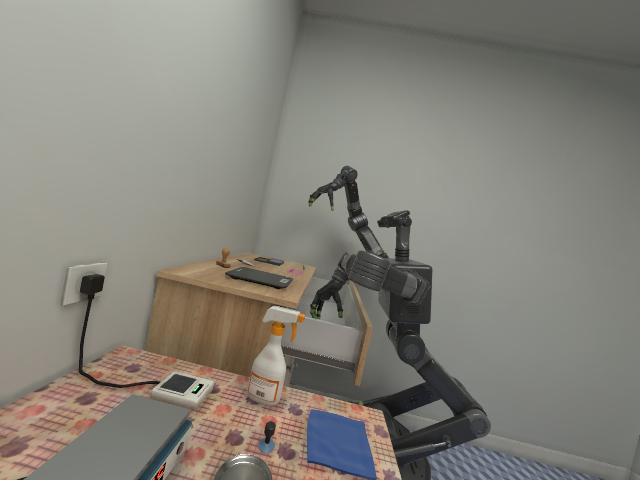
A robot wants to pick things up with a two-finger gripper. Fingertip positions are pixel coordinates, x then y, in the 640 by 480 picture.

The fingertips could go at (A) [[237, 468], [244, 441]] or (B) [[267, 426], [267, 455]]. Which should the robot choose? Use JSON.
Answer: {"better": "B", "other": "misses"}

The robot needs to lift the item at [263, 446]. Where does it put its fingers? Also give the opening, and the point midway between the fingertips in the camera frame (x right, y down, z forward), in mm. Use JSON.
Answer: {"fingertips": [[257, 438], [278, 442]], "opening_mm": 40, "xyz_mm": [-100, 382, 460]}

